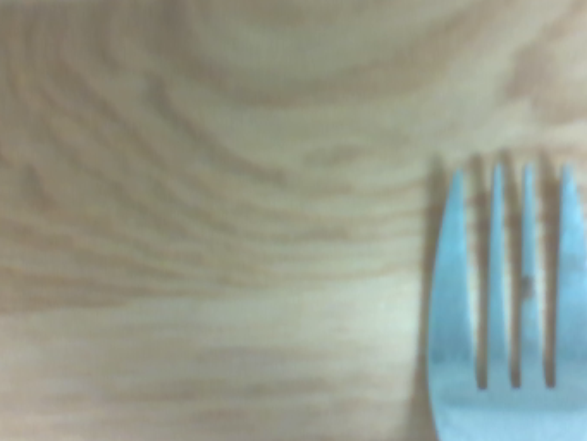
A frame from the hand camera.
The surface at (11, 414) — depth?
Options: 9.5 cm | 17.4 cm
17.4 cm
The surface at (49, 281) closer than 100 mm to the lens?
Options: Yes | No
No
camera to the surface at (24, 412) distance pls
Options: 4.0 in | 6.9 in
6.9 in
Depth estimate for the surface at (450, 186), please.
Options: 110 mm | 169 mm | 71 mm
169 mm
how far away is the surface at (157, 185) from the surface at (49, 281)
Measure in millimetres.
24 mm
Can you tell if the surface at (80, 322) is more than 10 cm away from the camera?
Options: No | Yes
Yes
